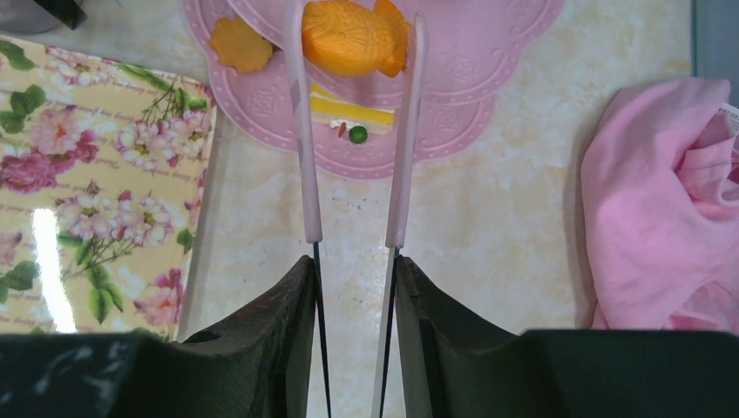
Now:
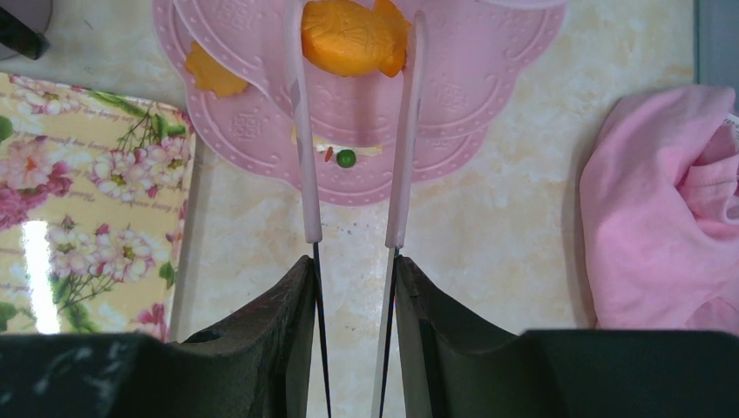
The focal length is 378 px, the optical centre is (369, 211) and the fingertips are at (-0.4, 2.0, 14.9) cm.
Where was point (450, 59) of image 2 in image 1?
[460, 34]
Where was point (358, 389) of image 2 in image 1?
[365, 360]
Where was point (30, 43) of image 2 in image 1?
[68, 14]
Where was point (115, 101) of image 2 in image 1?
[142, 74]
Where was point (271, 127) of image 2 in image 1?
[287, 104]
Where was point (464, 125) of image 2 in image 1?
[473, 93]
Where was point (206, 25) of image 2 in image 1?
out of view
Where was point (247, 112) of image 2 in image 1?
[265, 90]
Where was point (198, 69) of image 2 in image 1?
[221, 46]
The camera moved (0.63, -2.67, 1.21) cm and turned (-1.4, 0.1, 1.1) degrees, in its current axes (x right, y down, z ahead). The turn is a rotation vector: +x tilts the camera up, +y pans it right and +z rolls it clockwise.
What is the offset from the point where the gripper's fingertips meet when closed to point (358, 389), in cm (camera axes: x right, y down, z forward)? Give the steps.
In image 1: (365, 360)
Lens distortion: small
Corrected for the turn = (365, 360) rotated by (1.4, -0.1, -1.1) degrees = (367, 349)
Parallax in y = 349 - 389 = -40 px
Pixels from centre = 349 - 211 = 138 px
Depth = (focal length * move down - pixels from centre * move ahead) / parallax = (378 * (-2.67) - 138 * 1.21) / (-40) = (-1009.26 - 166.98) / (-40) = -1176.24 / (-40) = 29.4 cm
Right of the camera = (x - centre x) * depth / focal length = (358 - 369) * 29.4 / 378 = -0.9 cm
Down from the camera = (y - centre y) * depth / focal length = (389 - 211) * 29.4 / 378 = 13.8 cm
From the fingertips = (right, down, depth) - fingertips = (-0.9, 13.8, 29.4) - (-0.4, 2.0, 14.9) = (-0.5, 11.8, 14.5) cm
Between the fingers? no
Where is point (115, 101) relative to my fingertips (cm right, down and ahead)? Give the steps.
In image 1: (142, 74)
Lens distortion: small
Corrected for the turn = (142, 74) rotated by (1.4, -0.1, -1.1) degrees = (136, 68)
Parallax in y = 68 - 101 = -33 px
Pixels from centre = 68 - 211 = -143 px
Depth = (focal length * move down - pixels from centre * move ahead) / parallax = (378 * (-2.67) - (-143) * 1.21) / (-33) = (-1009.26 - (-173.03)) / (-33) = -836.23 / (-33) = 25.3 cm
Right of the camera ≈ -17.2 cm
Down from the camera ≈ -7.5 cm
From the fingertips = (right, down, depth) - fingertips = (-17.2, -7.5, 25.3) - (-0.4, 2.0, 14.9) = (-16.8, -9.5, 10.4) cm
Between the fingers? no
